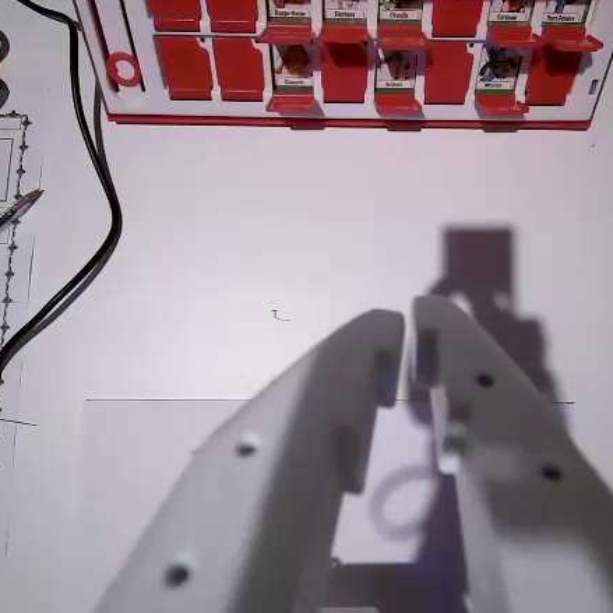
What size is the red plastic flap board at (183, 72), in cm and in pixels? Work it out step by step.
Physical size ~ 3.6 cm
Edges: (183, 37), (183, 98)
Size in pixels = 98 - 37 = 61 px
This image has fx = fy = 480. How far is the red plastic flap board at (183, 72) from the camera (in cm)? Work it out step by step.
Depth = focal length * physical size / size in pixels = 480 * 3.6 / 61 = 28.3 cm
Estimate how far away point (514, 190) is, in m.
0.324
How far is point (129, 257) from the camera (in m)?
0.307
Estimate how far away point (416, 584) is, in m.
0.285
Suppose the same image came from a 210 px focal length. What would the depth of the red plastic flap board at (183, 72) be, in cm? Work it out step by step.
Depth = focal length * physical size / size in pixels = 210 * 3.6 / 61 = 12.4 cm
